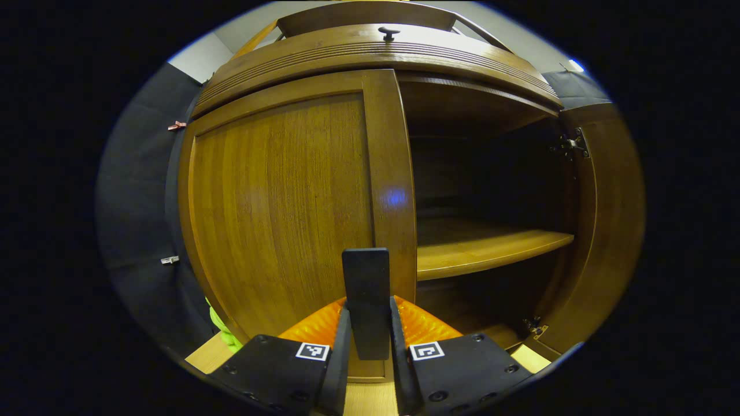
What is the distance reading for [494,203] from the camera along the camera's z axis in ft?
1.256

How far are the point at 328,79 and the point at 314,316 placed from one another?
0.230 m

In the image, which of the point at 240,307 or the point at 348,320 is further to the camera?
the point at 240,307

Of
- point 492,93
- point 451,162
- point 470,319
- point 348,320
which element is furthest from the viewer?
point 451,162

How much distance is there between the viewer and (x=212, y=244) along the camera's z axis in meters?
0.160

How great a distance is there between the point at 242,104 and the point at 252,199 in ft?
0.415

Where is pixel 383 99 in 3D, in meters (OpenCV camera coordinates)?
(0.013, -0.115, 0.139)

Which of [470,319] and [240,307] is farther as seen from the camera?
[470,319]

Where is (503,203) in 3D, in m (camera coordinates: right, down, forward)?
(0.306, -0.021, 0.342)

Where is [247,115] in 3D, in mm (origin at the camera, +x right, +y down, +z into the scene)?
(-130, -116, 139)

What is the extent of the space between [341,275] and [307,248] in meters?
0.043

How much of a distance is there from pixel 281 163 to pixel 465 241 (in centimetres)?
23.6

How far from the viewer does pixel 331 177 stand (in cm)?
15.1

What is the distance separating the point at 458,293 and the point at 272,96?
66.0cm

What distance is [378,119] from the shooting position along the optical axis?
0.142 m

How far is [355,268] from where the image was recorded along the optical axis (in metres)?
0.116

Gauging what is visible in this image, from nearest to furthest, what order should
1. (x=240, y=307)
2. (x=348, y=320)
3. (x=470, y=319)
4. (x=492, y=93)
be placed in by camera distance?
(x=348, y=320)
(x=492, y=93)
(x=240, y=307)
(x=470, y=319)

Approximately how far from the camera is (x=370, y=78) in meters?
0.134

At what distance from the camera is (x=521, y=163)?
10.26 inches

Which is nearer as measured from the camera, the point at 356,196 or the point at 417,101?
the point at 356,196

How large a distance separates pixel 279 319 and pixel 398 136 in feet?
0.859

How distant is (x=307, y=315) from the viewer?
16.9cm

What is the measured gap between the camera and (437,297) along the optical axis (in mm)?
478
